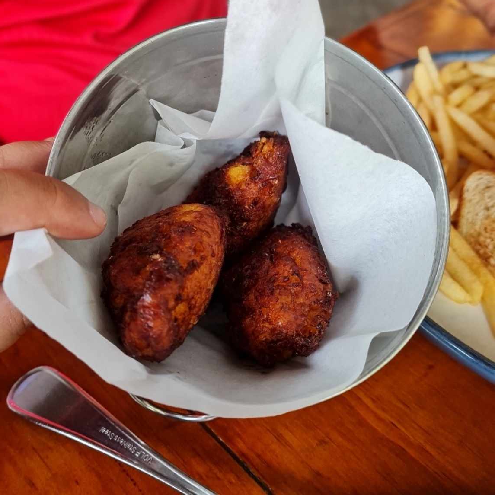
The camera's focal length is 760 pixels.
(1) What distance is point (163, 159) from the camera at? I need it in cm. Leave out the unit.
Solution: 29.3
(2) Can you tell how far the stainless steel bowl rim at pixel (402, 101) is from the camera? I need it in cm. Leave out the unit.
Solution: 26.7
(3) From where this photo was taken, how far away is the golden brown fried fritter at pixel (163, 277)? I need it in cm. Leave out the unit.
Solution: 23.7
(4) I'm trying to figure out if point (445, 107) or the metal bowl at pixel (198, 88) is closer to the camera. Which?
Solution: metal bowl at pixel (198, 88)
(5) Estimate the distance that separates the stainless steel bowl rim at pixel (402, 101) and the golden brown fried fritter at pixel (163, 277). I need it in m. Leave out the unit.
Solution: 0.105
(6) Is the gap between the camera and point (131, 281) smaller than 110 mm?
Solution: no
